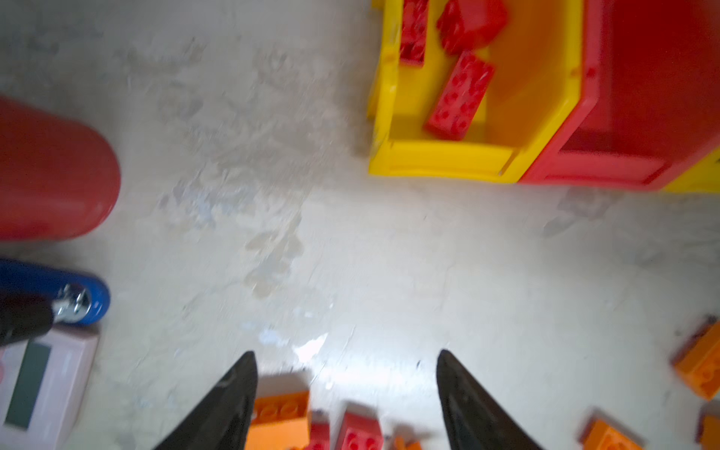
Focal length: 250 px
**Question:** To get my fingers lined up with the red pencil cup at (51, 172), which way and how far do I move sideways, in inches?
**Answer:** left: 7.3 inches

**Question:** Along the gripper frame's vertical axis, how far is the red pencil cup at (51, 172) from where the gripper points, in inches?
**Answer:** up: 1.6 inches

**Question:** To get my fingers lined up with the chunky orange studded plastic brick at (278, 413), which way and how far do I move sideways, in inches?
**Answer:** left: 2.1 inches

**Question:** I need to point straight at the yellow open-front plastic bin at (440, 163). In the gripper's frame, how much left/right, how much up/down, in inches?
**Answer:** right: 2.7 inches; up: 1.5 inches

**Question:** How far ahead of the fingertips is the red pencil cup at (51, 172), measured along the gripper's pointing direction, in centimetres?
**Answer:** 8.9 centimetres

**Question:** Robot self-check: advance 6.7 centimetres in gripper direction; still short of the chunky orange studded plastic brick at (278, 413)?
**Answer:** nope

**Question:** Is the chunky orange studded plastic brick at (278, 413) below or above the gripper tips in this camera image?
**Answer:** below

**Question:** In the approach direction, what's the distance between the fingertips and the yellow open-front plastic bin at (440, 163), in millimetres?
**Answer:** 122 millimetres

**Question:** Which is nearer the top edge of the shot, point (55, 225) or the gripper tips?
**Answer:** point (55, 225)

